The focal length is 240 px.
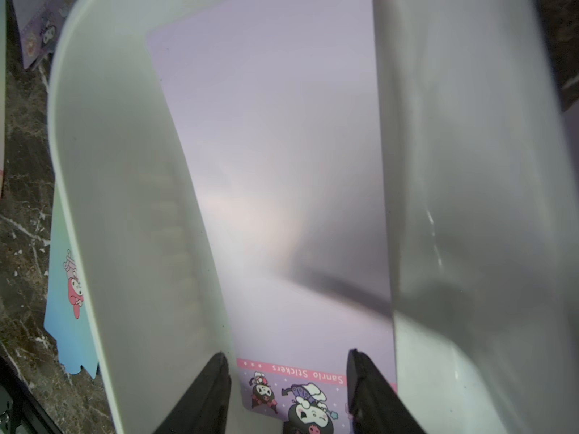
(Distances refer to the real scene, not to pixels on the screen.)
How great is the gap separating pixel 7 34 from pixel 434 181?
1.296ft

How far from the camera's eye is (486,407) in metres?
0.10

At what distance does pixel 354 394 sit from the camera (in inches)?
3.26

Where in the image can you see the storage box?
(110, 188)

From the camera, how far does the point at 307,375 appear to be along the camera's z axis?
0.451ft

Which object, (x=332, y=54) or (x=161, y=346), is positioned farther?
(x=161, y=346)

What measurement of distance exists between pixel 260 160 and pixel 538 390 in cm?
14.7

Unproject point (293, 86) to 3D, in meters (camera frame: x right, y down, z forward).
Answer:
(0.001, -0.049, 0.099)

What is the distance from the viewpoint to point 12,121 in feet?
0.82

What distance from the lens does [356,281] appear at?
0.12 meters

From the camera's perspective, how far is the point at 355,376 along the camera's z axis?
8.1 centimetres

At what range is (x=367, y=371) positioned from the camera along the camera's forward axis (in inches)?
3.09

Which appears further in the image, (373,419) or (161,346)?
(161,346)

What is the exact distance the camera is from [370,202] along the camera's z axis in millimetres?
109

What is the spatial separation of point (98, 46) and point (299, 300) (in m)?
0.14

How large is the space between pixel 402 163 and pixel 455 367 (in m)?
0.09

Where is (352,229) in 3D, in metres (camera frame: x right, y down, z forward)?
(0.030, 0.006, 0.115)

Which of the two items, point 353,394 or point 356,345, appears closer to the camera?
point 353,394
